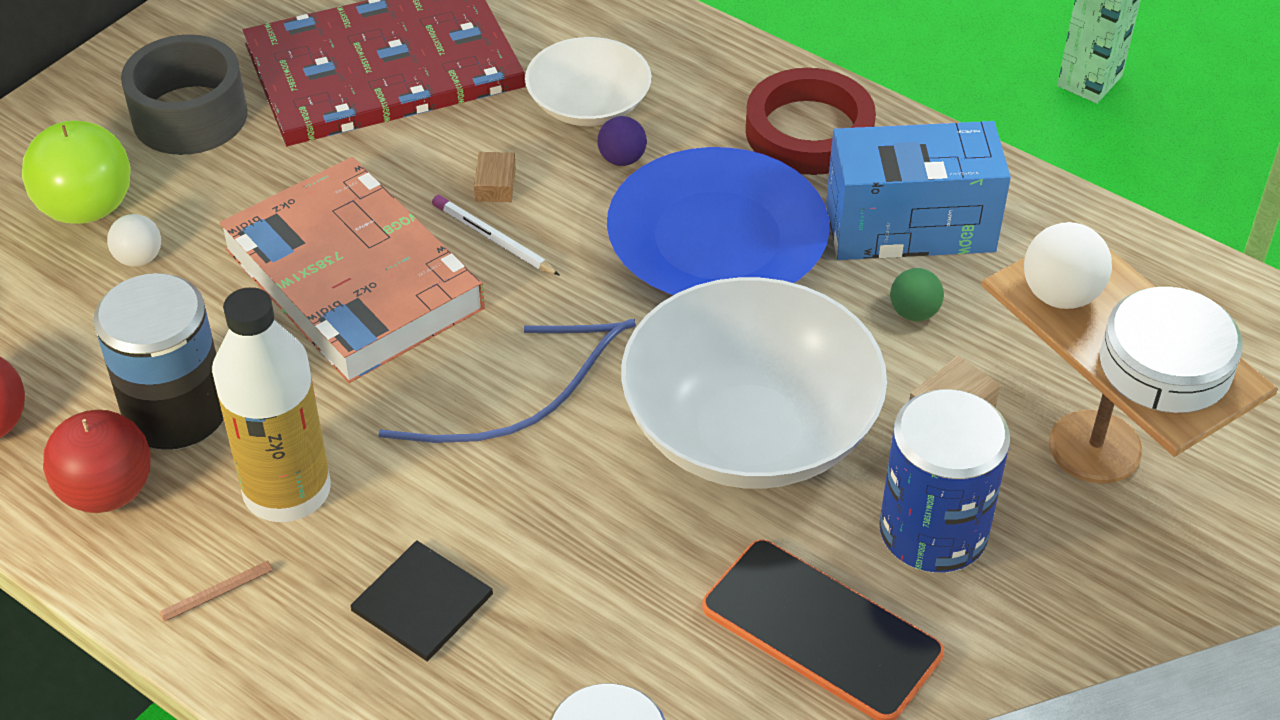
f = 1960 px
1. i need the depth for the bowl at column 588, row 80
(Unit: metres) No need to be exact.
1.6 m
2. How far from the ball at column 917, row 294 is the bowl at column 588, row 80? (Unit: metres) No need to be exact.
0.4 m
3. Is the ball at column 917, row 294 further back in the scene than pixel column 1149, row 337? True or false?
true
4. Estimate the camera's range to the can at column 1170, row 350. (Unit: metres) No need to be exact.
1.2 m
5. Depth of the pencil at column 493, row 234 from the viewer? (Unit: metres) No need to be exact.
1.5 m
